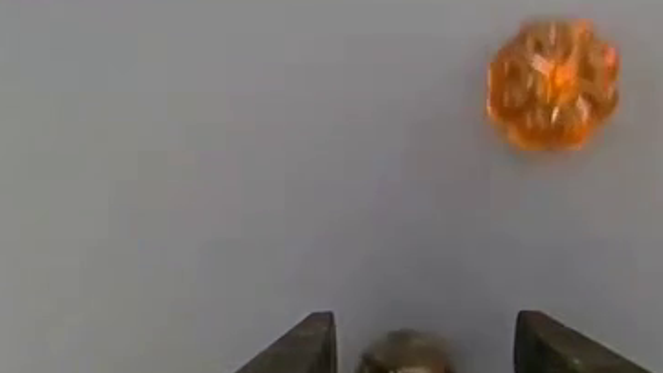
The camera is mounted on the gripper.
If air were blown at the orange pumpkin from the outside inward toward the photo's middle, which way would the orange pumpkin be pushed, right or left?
Left.
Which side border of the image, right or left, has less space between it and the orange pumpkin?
Right.
